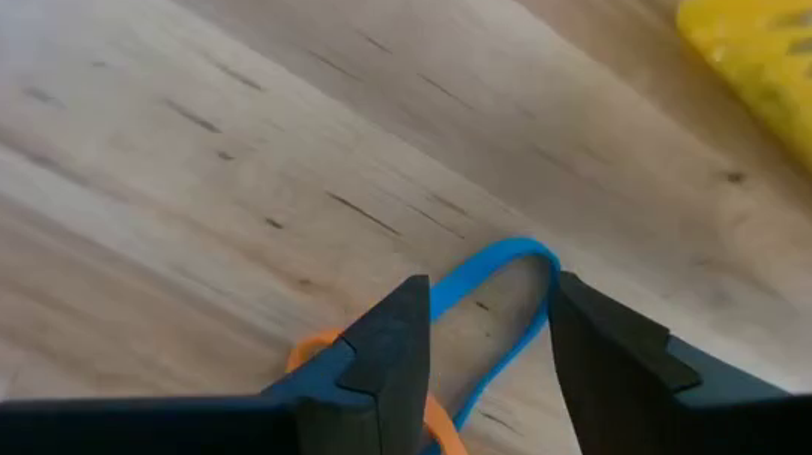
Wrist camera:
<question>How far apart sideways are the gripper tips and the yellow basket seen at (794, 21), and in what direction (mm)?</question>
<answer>It comes to 55 mm to the right.</answer>
